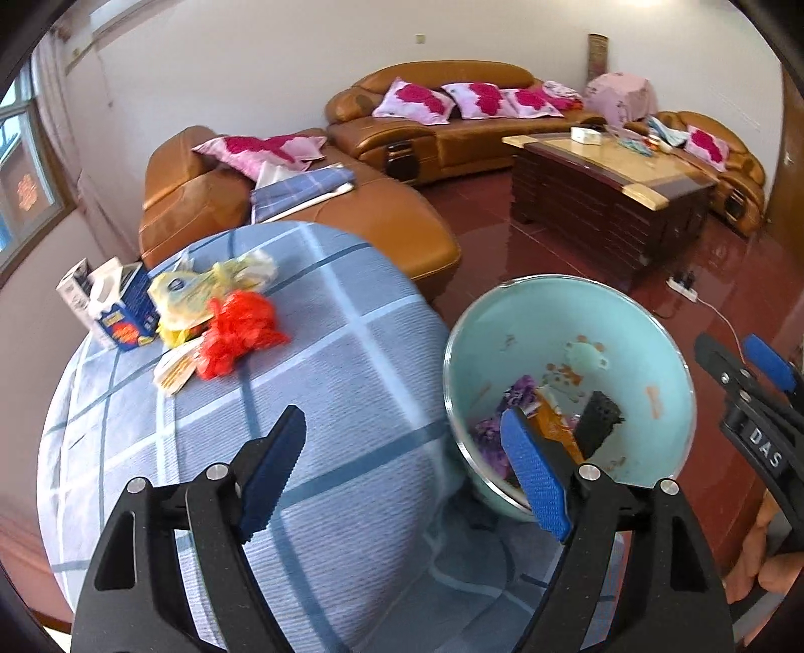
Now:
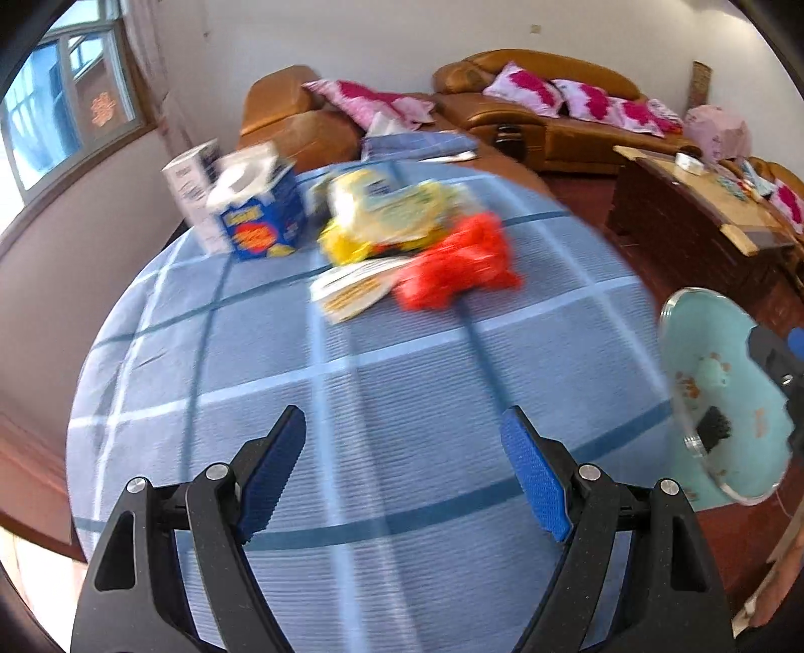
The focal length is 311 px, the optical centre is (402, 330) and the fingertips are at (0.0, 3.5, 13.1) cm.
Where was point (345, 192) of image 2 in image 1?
[154, 294]
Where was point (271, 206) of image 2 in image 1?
[126, 309]
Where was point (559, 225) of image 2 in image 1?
[347, 262]
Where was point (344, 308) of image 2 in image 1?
[173, 384]
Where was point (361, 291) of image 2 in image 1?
[181, 369]
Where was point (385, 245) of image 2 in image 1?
[195, 326]
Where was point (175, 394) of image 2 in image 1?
[92, 464]
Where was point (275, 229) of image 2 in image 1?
[136, 324]
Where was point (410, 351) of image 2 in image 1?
[207, 413]
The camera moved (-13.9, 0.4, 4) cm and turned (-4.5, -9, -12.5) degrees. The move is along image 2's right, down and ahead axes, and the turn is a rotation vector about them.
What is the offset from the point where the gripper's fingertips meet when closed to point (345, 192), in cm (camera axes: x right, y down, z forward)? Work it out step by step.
Match in image 1: (154, 294)
Lens distortion: too large to triangulate
Depth ≈ 20.8 cm
Right of the camera ≈ -4.1 cm
Down from the camera ≈ -10.1 cm
From the fingertips = (right, down, depth) - fingertips = (-4.1, -10.1, 20.8) - (0.0, 3.5, 13.1) = (-4.1, -13.6, 7.7) cm
Would the fingertips close on that exact spot? no
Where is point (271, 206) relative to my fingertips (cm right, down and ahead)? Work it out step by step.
Match in image 1: (126, 309)
Lens distortion: too large to triangulate
Depth ≈ 24.9 cm
Right of the camera ≈ -11.9 cm
Down from the camera ≈ -11.3 cm
From the fingertips = (right, down, depth) - fingertips = (-11.9, -11.3, 24.9) - (0.0, 3.5, 13.1) = (-11.9, -14.8, 11.8) cm
Would the fingertips close on that exact spot? no
